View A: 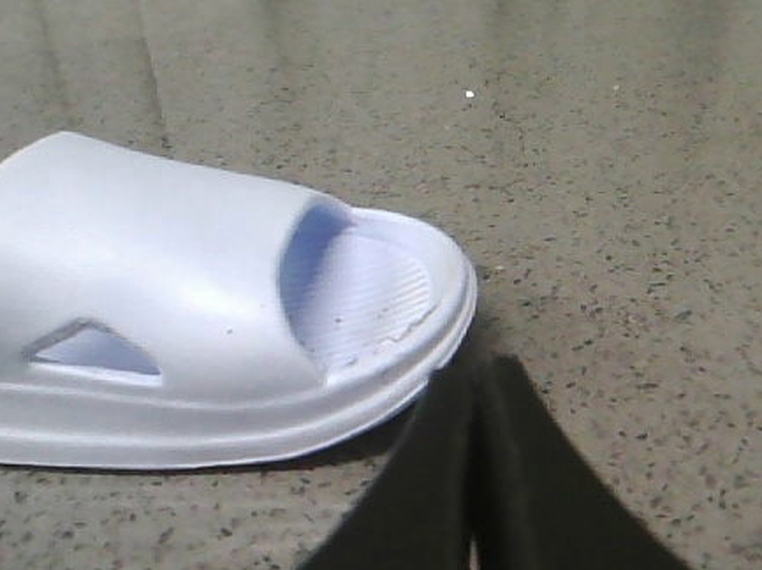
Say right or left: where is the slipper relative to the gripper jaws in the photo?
left
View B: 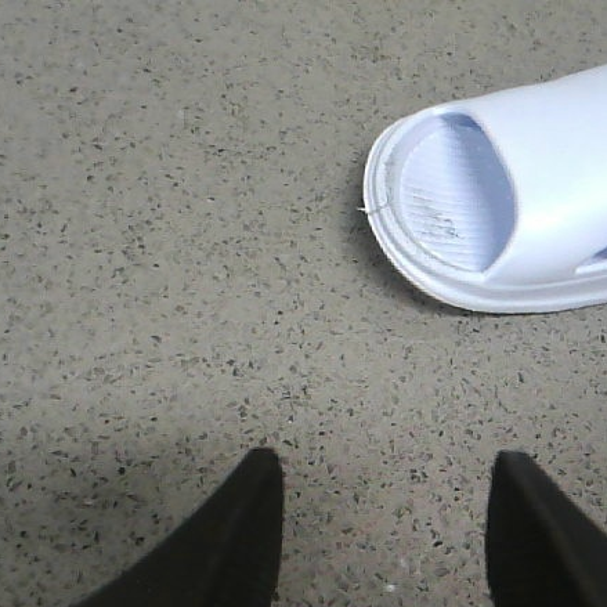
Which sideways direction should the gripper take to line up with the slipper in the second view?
right
